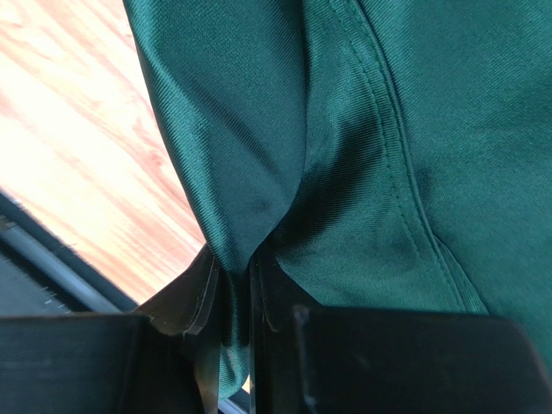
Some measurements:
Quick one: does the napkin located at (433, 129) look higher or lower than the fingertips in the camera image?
Higher
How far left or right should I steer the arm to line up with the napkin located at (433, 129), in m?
Right 0.063 m
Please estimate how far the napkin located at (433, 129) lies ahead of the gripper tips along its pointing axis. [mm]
10 mm
